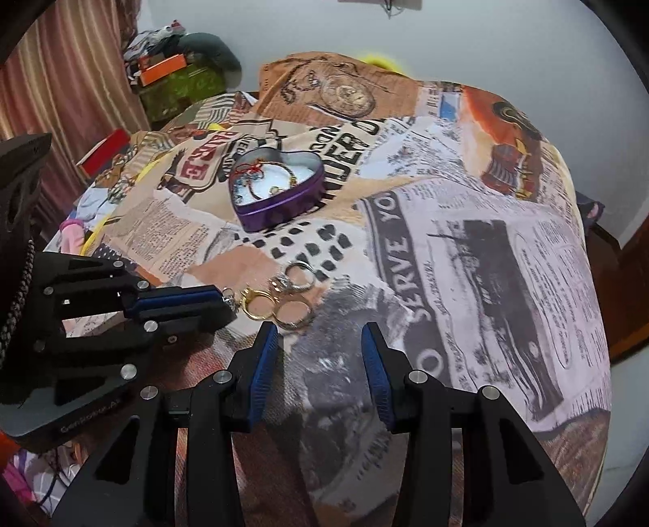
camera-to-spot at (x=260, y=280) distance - 15 centimeters
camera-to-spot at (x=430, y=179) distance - 20 centimeters
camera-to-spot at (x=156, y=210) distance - 25 centimeters
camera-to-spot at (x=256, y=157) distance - 25 centimeters
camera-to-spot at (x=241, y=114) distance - 80 centimeters
